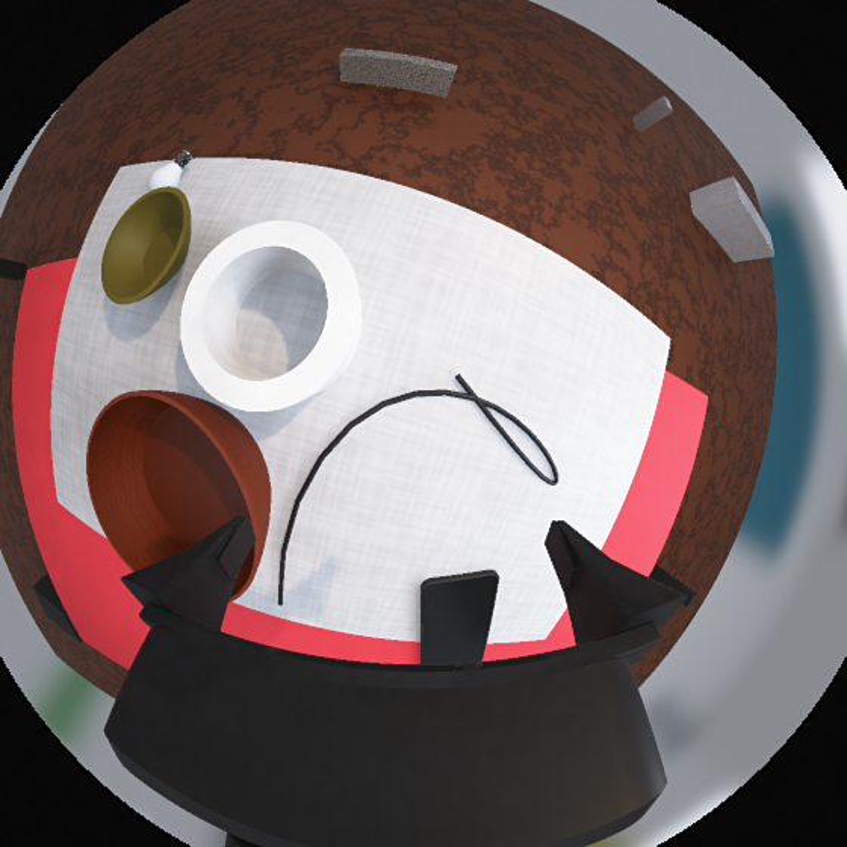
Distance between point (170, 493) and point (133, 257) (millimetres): 198
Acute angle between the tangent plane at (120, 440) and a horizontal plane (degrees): 79
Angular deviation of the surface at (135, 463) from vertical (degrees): 16
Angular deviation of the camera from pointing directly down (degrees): 14
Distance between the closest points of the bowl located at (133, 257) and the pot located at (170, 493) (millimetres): 65
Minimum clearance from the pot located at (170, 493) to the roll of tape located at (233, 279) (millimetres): 10
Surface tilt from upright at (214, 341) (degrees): 1
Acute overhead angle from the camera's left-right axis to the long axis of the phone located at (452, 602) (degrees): 90
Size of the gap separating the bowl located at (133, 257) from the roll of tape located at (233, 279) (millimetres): 32
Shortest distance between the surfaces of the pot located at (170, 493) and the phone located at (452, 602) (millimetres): 134
